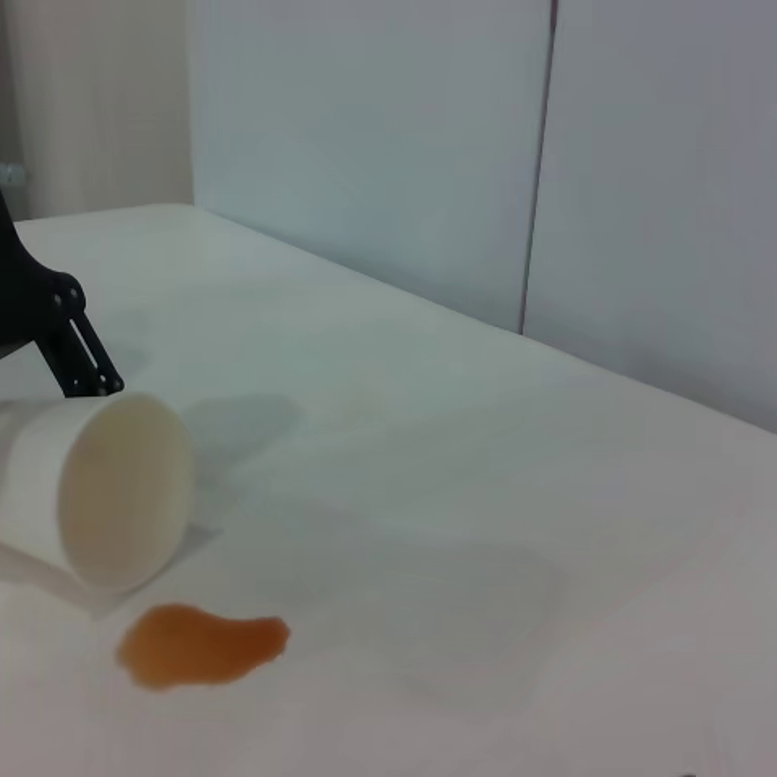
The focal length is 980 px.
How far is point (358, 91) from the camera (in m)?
0.727
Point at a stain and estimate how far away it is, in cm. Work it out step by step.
Pixel: (178, 646)
Edge pixels: (118, 647), (284, 647)
Size in pixels = 284 − 118 = 166 px
Real size ≈ 5.7 cm
Depth = focal length × real size / size in pixels = 980 × 5.7 / 166 = 33.7 cm
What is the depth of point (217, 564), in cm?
38.8
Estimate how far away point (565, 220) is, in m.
0.603
